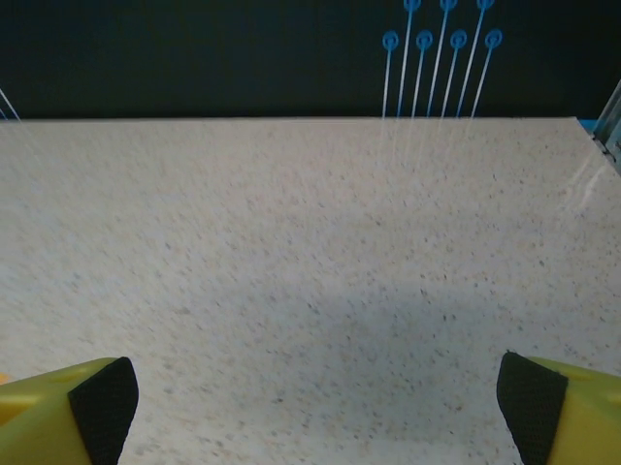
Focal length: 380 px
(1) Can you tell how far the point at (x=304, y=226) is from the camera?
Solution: Roughly 35.1 centimeters.
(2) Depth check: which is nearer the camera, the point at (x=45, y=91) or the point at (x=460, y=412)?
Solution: The point at (x=460, y=412).
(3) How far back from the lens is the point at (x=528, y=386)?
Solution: Roughly 8.1 centimeters.
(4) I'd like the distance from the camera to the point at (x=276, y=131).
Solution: Roughly 46.4 centimeters.
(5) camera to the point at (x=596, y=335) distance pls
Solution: Roughly 26.4 centimeters.
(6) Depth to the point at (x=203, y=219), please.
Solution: Roughly 36.3 centimeters.
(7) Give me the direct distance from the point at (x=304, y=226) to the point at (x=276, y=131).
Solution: Roughly 16.9 centimeters.
